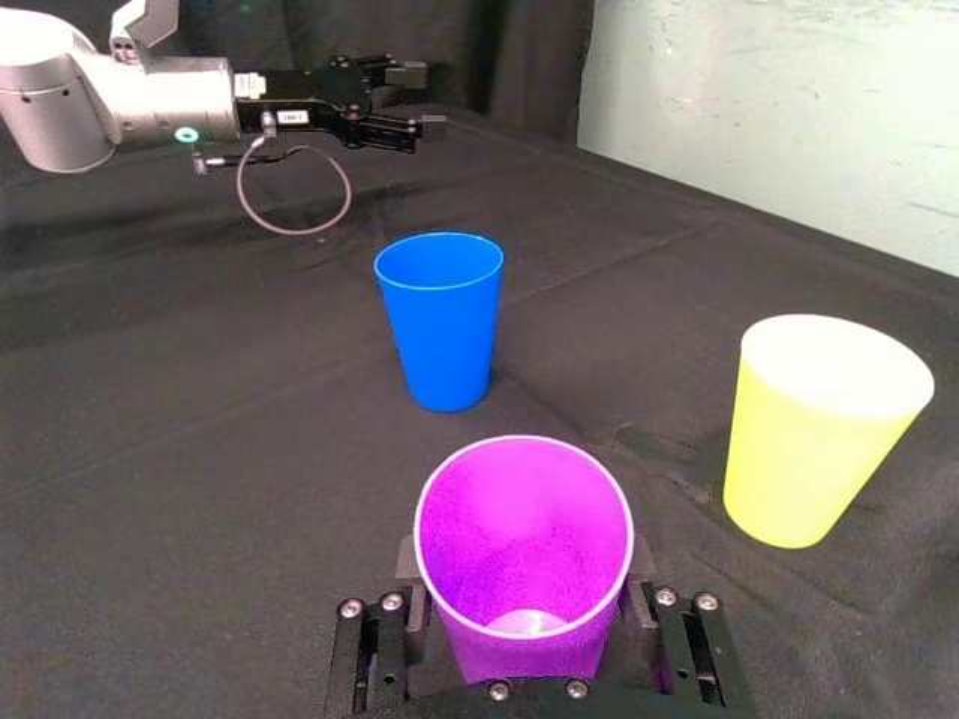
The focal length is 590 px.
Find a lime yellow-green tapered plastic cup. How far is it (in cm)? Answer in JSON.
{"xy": [841, 412], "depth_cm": 19.0}
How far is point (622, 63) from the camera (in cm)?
94.2
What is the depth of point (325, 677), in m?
0.208
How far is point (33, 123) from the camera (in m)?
0.377
